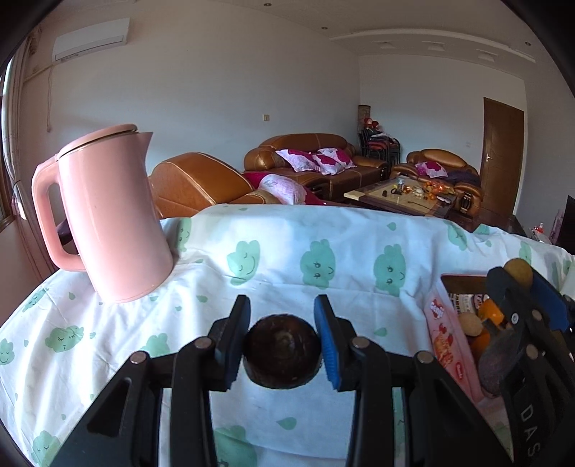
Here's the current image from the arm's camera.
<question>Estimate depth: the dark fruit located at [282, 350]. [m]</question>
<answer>0.094m</answer>
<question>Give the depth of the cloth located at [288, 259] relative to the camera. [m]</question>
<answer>0.280m</answer>
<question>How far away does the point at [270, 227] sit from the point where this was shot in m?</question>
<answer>0.292m</answer>
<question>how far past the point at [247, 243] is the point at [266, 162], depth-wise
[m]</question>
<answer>2.038m</answer>
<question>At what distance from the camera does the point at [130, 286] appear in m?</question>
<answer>0.234m</answer>
